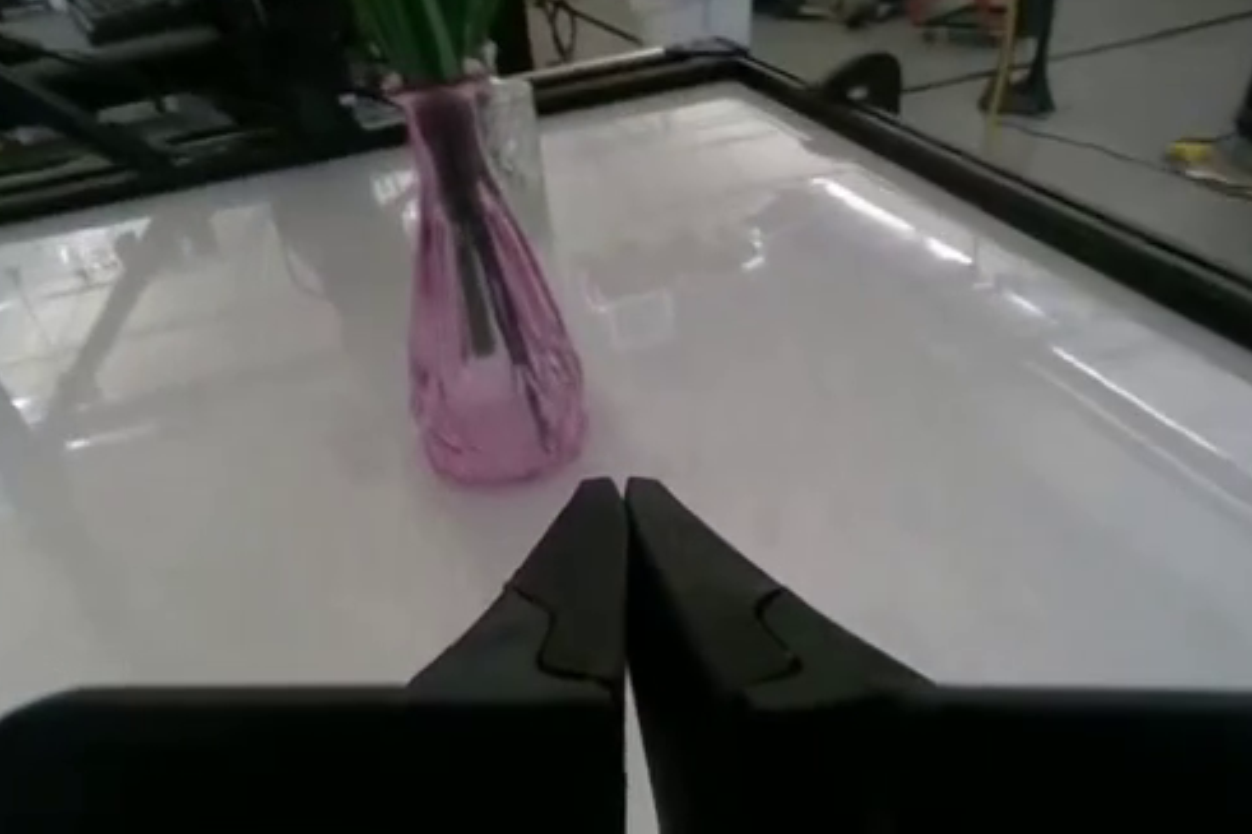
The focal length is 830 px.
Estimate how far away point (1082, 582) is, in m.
0.247
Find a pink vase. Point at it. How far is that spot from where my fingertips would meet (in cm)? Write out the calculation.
Where the fingertips would meet: pixel (625, 520), depth ≈ 10.9 cm
Pink vase: pixel (495, 373), depth ≈ 30.2 cm
Forward = object depth − fingertip depth = 30.2 − 10.9 = 19.3 cm
Right of the fingertips ≈ -2.9 cm
Down from the fingertips ≈ -2.1 cm
Distance = √(forward² + right² + down²) = √(19.3² + (-2.9)² + (-2.1)²) = 19.6 cm
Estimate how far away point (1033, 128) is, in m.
2.615
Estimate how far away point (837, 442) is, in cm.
31.4
